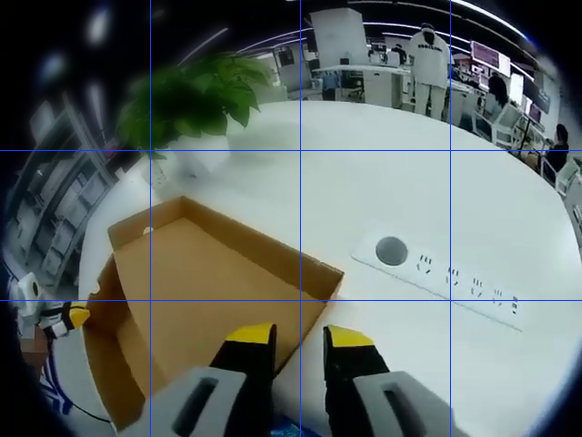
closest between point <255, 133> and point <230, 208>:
point <230, 208>
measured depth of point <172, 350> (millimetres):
120
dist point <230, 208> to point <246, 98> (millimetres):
215
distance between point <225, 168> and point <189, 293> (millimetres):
336
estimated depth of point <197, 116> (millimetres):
276
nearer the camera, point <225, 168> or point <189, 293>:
point <189, 293>
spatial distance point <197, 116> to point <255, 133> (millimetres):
281
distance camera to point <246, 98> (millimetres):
286
